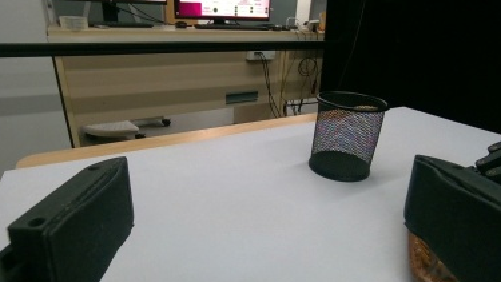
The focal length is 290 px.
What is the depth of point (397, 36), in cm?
120.0
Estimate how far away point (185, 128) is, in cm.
216.5
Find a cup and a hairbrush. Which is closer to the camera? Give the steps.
Cup: at (345, 135), depth ≈ 35.2 cm
Hairbrush: at (434, 275), depth ≈ 21.5 cm
Depths: 21.5 < 35.2
Closer to the camera: hairbrush
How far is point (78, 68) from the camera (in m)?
1.242
